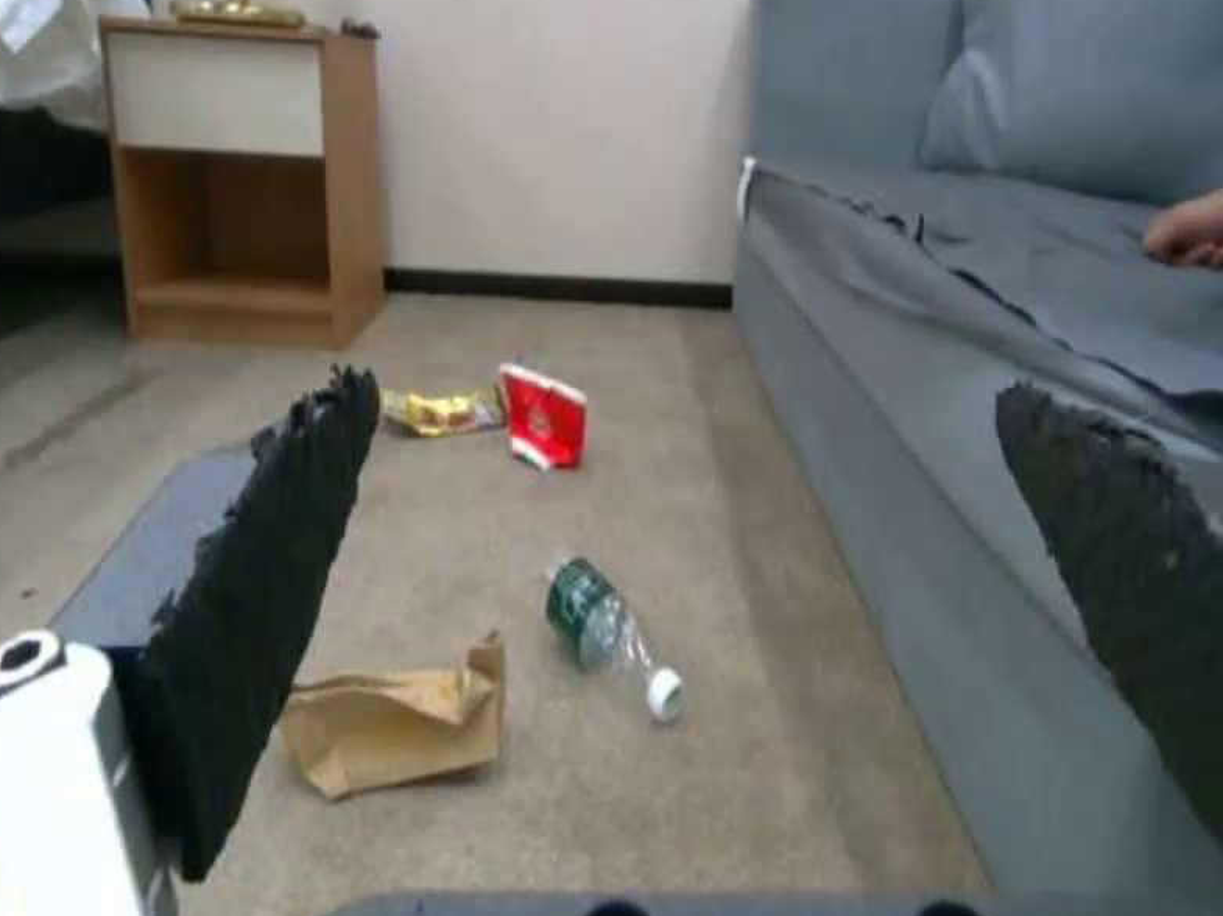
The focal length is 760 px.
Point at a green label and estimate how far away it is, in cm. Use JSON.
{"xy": [580, 584], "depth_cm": 73.0}
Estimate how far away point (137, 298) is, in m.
1.424
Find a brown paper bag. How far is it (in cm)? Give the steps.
Location: (388, 729)
Opposite edges: (288, 752), (503, 695)
Apparent size = √((503 − 288)² + (752 − 695)²) = 222 px
Physical size ≈ 17.0 cm
Distance from the camera = focal length × physical size ÷ apparent size = 760 × 17.0 ÷ 222 = 58.2 cm
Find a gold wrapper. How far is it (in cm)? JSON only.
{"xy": [430, 418], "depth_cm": 118.1}
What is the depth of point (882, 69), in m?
1.584
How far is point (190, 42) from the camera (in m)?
1.319
